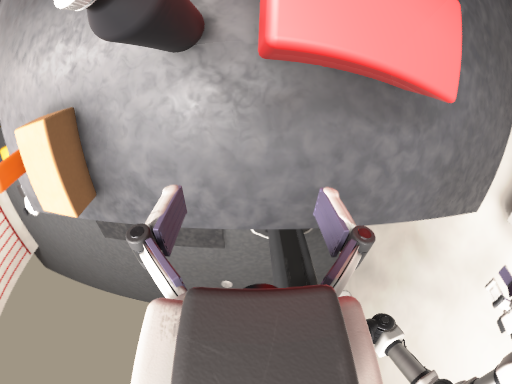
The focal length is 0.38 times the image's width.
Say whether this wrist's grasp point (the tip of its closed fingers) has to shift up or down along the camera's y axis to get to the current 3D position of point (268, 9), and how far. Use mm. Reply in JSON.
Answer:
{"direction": "up", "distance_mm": 164}

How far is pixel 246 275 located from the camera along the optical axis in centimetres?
205.8

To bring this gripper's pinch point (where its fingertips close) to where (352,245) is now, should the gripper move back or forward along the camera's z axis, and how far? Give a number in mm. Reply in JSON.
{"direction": "back", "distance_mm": 49}

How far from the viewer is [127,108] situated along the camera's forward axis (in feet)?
0.866

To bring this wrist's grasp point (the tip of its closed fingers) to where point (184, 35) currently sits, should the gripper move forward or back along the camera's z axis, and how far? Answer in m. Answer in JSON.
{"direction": "forward", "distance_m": 0.028}

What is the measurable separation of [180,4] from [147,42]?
5.0 cm

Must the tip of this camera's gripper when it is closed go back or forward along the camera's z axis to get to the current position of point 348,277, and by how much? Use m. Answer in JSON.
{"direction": "back", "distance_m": 0.057}

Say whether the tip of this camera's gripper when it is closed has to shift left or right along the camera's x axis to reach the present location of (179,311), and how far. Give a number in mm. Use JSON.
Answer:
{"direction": "left", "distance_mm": 19}

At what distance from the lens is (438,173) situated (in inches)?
14.18

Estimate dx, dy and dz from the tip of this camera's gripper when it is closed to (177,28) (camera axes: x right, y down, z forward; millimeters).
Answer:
(-78, -175, 1)

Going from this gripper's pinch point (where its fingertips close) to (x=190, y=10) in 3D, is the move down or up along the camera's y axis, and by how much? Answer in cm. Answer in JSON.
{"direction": "up", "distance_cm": 20.4}

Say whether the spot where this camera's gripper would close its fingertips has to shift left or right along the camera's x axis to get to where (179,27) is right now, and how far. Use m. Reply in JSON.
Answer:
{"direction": "left", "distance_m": 0.077}

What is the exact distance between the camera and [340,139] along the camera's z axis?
1.035 feet

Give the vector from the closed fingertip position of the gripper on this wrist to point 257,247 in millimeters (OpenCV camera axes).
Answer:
(18, 520, 1640)

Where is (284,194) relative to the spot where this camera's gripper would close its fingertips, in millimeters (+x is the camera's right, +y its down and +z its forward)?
(60, -1, 242)

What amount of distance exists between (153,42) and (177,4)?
4.9 cm

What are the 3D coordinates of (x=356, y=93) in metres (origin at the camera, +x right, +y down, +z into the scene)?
(0.170, -0.167, 0.267)

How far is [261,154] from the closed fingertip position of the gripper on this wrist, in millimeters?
206

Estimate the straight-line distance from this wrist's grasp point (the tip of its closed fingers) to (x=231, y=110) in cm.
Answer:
20.3

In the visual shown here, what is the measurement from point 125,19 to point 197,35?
147 mm
